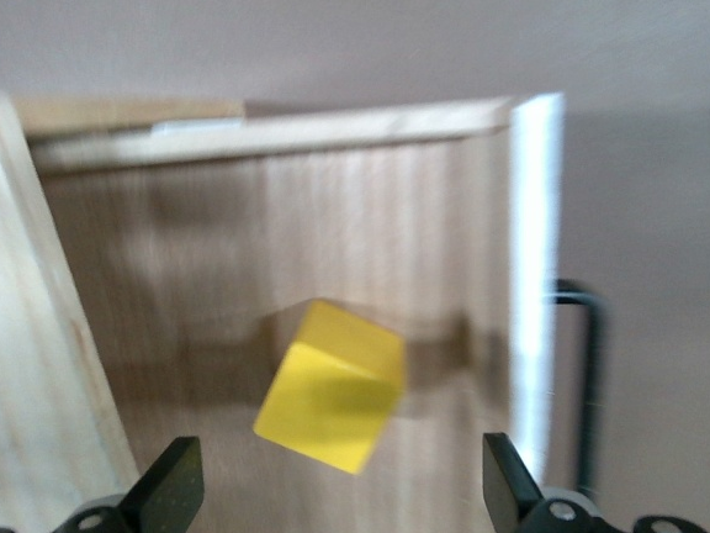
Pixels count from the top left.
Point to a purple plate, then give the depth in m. I can't find the purple plate in this picture.
Point to the drawer floor, then give the depth in m. (224, 280), 0.22 m
How far into the scene is the point at (586, 274), counting from the camera in m? Round it. Tell me briefly. The point at (586, 274) is at a depth of 0.34 m.
Report the depth value at the yellow block. Answer in m. Round it. Tell me briefly. The yellow block sits 0.18 m from the camera.
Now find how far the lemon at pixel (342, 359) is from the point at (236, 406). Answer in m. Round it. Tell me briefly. This photo doesn't show any lemon.
